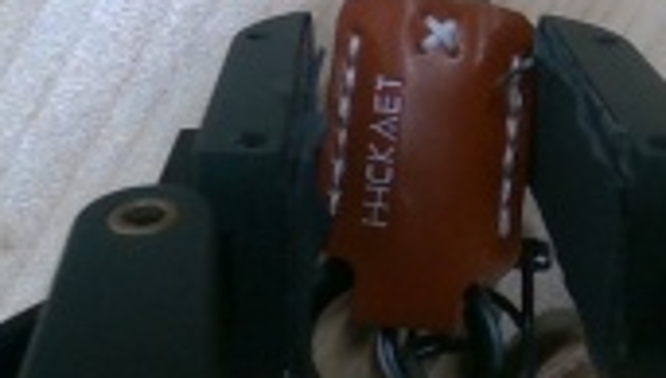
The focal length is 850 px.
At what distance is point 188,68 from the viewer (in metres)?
0.110

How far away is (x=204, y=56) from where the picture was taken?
0.362 ft

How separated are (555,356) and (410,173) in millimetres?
27

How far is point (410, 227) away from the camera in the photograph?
0.308ft

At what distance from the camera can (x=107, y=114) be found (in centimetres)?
11.1

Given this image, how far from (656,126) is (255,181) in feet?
0.123

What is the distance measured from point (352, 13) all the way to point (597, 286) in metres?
0.038

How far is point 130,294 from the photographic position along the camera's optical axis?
0.067 metres

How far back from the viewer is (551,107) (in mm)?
91

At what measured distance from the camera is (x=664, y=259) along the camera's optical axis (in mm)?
78

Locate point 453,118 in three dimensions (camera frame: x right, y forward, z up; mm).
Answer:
(13, 92, 8)

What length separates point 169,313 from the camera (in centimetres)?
6.5

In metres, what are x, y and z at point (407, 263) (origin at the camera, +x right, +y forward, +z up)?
(0.008, 0.095, -0.008)

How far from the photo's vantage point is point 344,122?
9.3cm

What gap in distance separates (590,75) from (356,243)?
31 millimetres

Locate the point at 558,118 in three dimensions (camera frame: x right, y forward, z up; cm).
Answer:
(2.4, 9.0, 0.8)

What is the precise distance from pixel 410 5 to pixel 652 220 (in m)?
0.033
